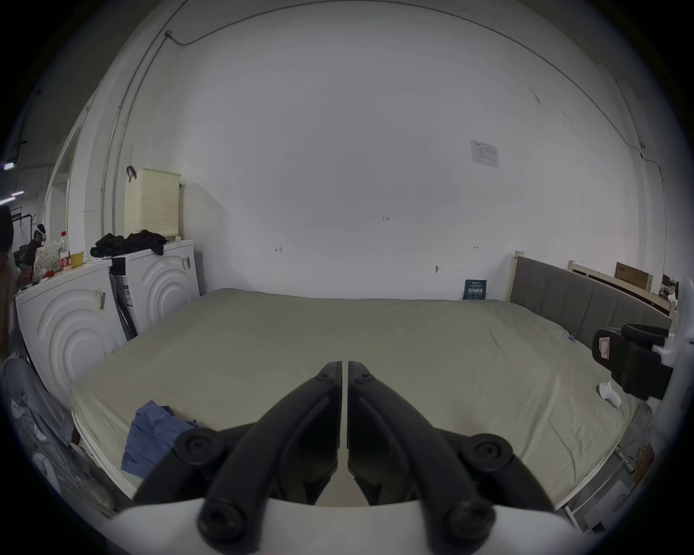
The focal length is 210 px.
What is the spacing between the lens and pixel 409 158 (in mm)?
1035

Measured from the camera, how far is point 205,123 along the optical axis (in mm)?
983

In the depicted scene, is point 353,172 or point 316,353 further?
point 353,172

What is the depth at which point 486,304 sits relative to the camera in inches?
41.87

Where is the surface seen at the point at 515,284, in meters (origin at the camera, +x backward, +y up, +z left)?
(-1.050, -0.043, -1.105)

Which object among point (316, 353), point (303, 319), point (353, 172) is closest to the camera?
point (316, 353)

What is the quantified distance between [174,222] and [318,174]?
3.516 ft

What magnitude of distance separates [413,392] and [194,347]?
0.74m

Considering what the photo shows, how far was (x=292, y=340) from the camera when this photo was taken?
2.333 feet

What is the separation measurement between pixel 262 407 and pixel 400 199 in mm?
1156

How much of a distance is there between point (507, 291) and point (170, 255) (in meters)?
2.18

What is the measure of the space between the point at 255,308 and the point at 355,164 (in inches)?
37.70

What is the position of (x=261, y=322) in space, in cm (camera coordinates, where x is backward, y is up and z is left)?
(-82.1, -19.2, 37.2)

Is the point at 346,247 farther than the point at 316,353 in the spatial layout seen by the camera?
Yes

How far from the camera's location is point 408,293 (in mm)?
1237

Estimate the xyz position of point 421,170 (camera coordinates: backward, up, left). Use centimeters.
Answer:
(-105.0, 63.3, -43.6)

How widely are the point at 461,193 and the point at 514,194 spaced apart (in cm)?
46.3

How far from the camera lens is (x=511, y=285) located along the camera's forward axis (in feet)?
3.66

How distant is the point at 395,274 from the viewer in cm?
121.1

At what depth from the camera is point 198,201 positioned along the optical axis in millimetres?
1146

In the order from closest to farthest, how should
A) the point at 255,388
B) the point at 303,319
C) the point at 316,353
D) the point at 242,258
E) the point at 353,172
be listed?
1. the point at 255,388
2. the point at 316,353
3. the point at 303,319
4. the point at 353,172
5. the point at 242,258

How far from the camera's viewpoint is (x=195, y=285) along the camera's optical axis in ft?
3.72
